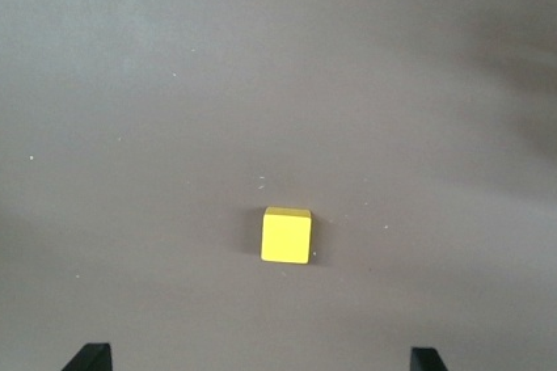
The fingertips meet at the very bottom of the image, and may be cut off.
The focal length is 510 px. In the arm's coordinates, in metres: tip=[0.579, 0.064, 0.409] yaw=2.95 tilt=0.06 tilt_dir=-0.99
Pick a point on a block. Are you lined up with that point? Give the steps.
Block: at (286, 236)
Going straight down, the gripper lands at: (300, 199)
Gap right in the picture: about -0.014 m
Gap up in the picture: about -0.033 m
Picture right, in the arm's axes = (cos(yaw), sin(yaw)) = (cos(2.95), sin(2.95)) = (-0.982, 0.190)
Picture up, in the arm's axes = (-sin(yaw), cos(yaw)) = (-0.190, -0.982)
Move = gap right * picture right + gap up * picture up = -0.014 * (-0.982, 0.190) + (-0.033) * (-0.190, -0.982) = (0.020, 0.030) m
New position = tip + move = (0.579, 0.064) + (0.020, 0.030) = (0.599, 0.094) m
Distance to move = sqrt(0.020^2 + 0.030^2) = 0.036 m
Lined up (within 0.02 m)? 0.036 >= 0.02, so no
